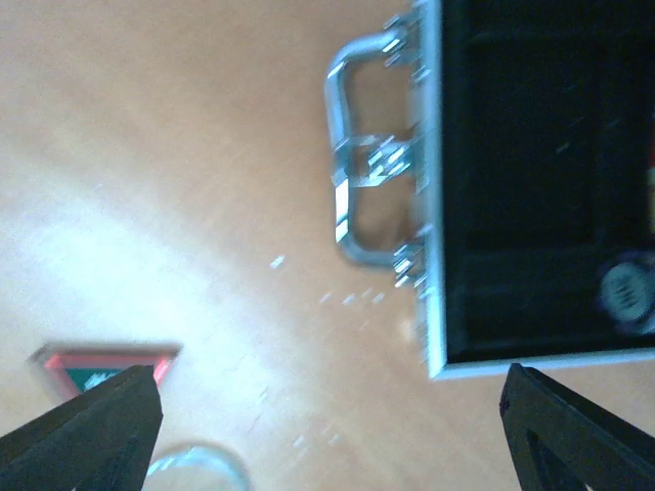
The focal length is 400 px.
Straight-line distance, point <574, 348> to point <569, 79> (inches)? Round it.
5 inches
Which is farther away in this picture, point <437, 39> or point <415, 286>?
point <415, 286>
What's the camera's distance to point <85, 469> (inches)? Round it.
3 inches
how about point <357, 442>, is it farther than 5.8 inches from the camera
yes
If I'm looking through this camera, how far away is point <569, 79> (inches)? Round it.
7 inches
